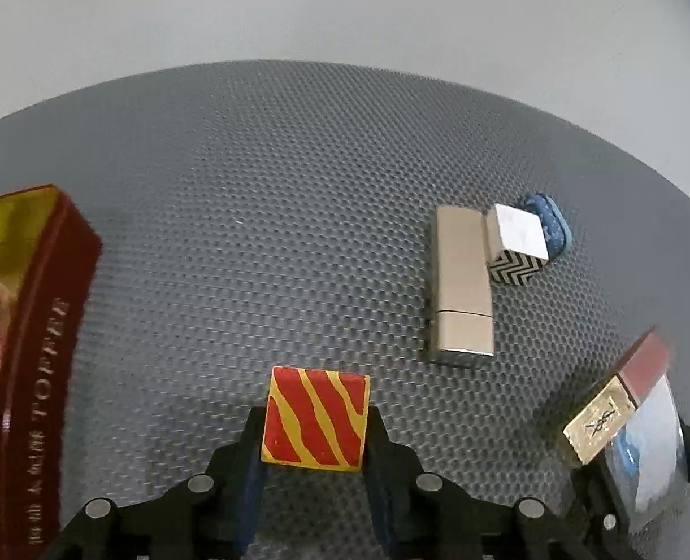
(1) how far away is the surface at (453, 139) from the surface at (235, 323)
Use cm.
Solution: 19.2 cm
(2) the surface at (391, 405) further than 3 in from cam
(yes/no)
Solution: yes
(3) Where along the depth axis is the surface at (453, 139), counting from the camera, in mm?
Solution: 227 mm
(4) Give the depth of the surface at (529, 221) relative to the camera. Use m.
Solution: 0.166 m
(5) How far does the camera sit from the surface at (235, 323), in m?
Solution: 0.148 m
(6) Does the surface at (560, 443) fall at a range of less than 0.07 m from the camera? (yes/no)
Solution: no
